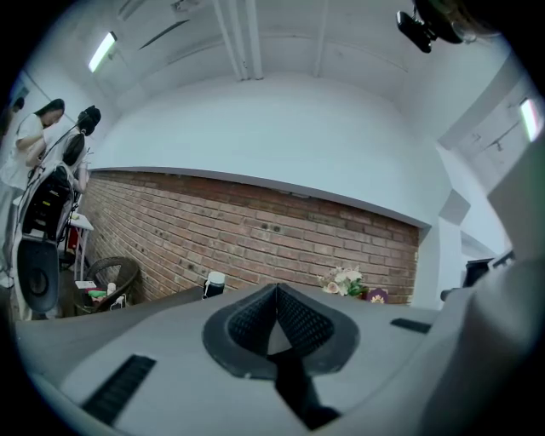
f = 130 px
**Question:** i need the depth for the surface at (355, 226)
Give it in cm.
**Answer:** 71.4

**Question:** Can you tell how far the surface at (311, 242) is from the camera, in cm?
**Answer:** 70.6

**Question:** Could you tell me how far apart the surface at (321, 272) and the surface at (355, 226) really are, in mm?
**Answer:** 351

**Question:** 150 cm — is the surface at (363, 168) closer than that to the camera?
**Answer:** Yes.

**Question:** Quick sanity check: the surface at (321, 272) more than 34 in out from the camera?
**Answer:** No.

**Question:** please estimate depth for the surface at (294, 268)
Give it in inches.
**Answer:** 26.4

